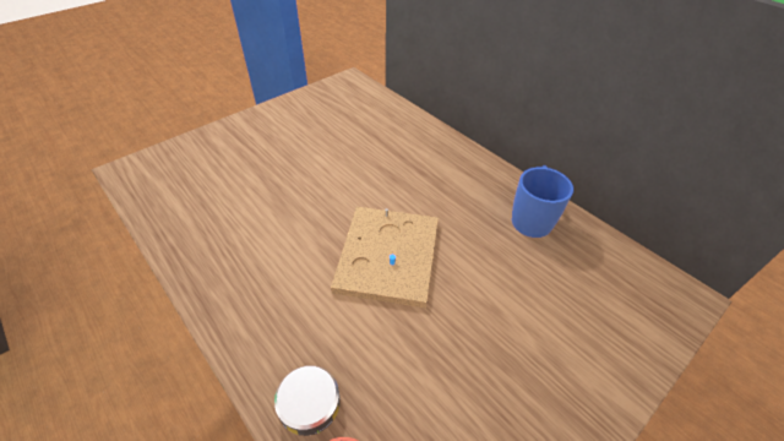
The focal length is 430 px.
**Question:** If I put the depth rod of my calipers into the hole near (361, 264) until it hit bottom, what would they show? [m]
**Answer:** about 0.005 metres

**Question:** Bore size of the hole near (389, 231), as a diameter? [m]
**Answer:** about 0.039 metres

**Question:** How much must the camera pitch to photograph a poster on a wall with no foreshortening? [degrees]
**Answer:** about 47°

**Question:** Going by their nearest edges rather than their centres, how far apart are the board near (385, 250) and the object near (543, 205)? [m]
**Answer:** about 0.143 metres

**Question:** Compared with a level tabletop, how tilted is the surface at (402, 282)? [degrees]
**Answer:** about 0°

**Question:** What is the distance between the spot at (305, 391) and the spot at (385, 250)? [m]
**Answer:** about 0.277 metres

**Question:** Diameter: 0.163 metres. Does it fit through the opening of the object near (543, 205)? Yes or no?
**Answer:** no

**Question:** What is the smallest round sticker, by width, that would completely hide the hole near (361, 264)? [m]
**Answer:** about 0.031 metres

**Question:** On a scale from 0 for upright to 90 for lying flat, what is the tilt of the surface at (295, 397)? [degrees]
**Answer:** about 90°

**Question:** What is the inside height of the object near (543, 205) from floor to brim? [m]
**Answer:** about 0.100 metres

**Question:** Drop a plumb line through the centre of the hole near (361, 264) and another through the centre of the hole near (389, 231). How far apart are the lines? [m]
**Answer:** about 0.090 metres

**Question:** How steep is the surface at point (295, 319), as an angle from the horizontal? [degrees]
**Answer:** about 0°

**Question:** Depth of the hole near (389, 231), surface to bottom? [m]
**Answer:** about 0.004 metres

